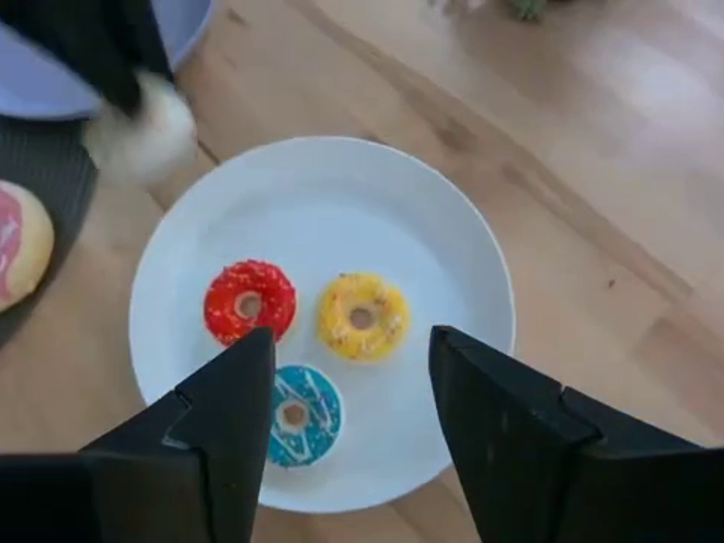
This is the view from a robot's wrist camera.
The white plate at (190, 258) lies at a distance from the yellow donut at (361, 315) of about 0.101m.
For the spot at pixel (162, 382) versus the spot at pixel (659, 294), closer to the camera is the spot at pixel (162, 382).
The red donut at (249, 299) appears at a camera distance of 0.252m.
